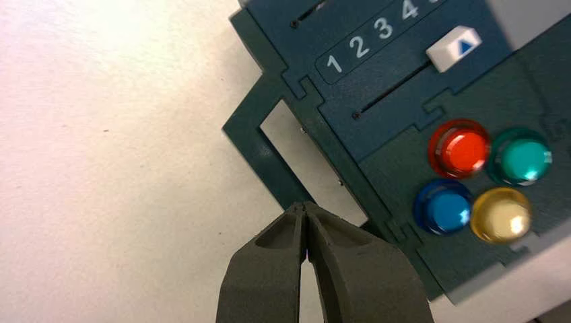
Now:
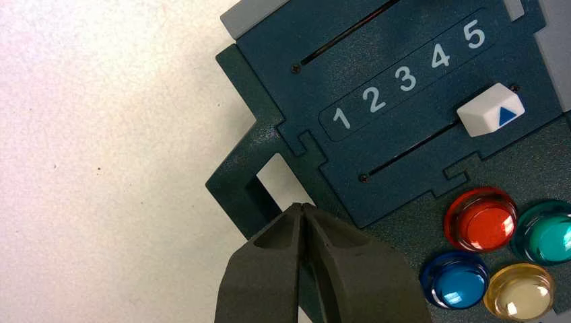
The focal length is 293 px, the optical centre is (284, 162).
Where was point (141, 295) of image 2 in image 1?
[129, 261]
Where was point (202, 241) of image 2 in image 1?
[194, 209]
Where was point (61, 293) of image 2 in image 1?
[51, 254]
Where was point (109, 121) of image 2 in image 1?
[124, 87]
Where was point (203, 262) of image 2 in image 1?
[193, 230]
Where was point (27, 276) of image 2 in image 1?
[22, 233]
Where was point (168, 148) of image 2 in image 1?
[174, 116]
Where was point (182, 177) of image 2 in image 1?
[183, 145]
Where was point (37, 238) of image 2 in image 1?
[38, 195]
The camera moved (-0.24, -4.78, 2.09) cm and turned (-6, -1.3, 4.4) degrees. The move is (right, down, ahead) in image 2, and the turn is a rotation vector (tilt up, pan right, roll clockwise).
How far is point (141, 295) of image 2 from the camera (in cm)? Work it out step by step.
In image 1: (129, 261)
Lens distortion: small
Corrected for the turn = (129, 261) rotated by (6, 1.3, -4.4) degrees = (149, 238)
Disparity in y = 238 - 295 = -57 px
Pixels from centre = 238 - 162 = 76 px
Depth = (focal length * move down - pixels from centre * move ahead) / disparity = (293 * (-4.78) - 76 * 2.09) / (-57) = (-1400.54 - 158.84) / (-57) = -1559.38 / (-57) = 27.4 cm
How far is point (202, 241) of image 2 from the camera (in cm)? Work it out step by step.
In image 1: (194, 209)
Lens distortion: small
Corrected for the turn = (194, 209) rotated by (6, 1.3, -4.4) degrees = (205, 184)
Disparity in y = 184 - 241 = -57 px
Pixels from centre = 184 - 162 = 22 px
Depth = (focal length * move down - pixels from centre * move ahead) / disparity = (293 * (-4.78) - 22 * 2.09) / (-57) = (-1400.54 - 45.98) / (-57) = -1446.52 / (-57) = 25.4 cm
